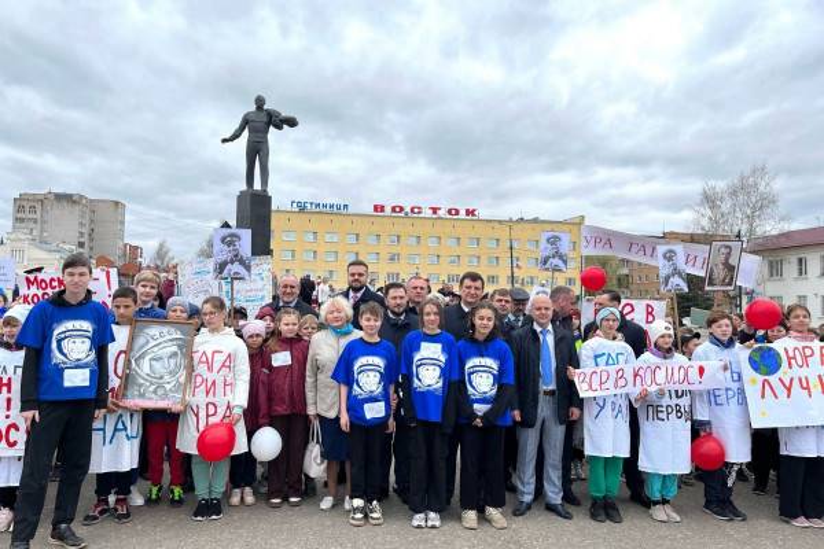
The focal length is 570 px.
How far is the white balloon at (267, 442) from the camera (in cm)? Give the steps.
Edges: (265, 426), (265, 462)
True size: about 32.0 cm
Size in the image = 462 - 426 = 36 px
Distance = focal length * true size / size in the image = 570 * 32.0 / 36 = 506.7 cm
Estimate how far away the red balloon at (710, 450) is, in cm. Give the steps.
Edges: (708, 433), (708, 471)
True size: about 33.8 cm
Size in the image = 471 - 433 = 38 px
Distance = focal length * true size / size in the image = 570 * 33.8 / 38 = 507.0 cm
